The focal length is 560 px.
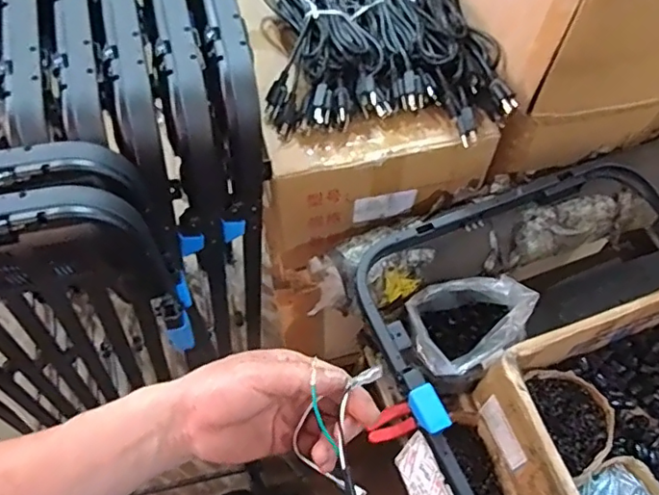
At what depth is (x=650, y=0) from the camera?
0.663m

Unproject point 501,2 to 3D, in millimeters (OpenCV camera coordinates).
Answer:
(238, -332, 791)

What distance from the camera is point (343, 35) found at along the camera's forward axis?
2.831ft

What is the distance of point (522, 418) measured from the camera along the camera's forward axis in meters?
0.699

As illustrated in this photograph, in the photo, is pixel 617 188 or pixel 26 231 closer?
pixel 26 231

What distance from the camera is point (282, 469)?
1.435 metres

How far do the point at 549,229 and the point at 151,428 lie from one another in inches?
25.60

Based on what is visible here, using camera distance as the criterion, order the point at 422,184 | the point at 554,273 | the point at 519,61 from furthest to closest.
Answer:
the point at 554,273
the point at 422,184
the point at 519,61

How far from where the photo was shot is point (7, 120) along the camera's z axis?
0.693 meters

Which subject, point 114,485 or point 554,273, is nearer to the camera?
point 114,485

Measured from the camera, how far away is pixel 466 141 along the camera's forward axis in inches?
31.79

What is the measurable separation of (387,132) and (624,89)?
1.123 ft

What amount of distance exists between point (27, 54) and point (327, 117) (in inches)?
14.92

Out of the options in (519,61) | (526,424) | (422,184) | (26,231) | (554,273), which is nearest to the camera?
(26,231)

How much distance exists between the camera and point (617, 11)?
0.671 metres

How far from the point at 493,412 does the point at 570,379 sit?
12.8cm

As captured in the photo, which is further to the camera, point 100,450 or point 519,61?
point 519,61

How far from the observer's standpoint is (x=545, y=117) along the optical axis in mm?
820

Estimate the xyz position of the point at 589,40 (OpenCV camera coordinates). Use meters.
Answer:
(0.324, -0.254, 0.708)

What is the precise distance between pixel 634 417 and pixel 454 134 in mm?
524

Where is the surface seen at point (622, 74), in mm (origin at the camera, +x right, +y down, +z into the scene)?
(402, -234, 771)

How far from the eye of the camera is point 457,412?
863mm

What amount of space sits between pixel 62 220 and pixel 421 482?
572 millimetres
